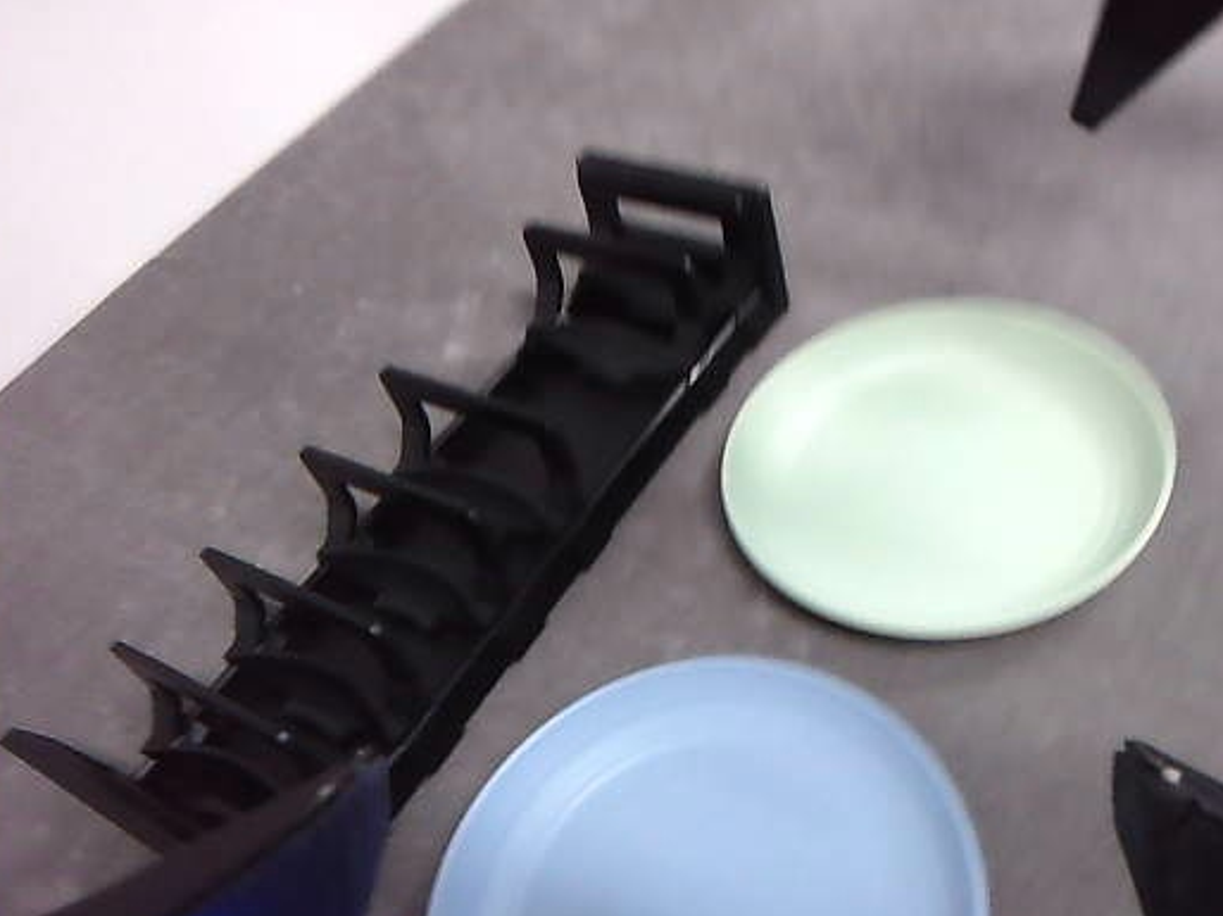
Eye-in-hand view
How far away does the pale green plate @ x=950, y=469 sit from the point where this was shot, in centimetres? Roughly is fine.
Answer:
51 centimetres
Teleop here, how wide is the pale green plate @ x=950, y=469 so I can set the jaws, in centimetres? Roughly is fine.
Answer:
21 centimetres
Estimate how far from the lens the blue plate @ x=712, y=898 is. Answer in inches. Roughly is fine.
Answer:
16 inches
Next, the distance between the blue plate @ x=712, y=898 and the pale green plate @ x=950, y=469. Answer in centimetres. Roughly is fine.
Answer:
23 centimetres
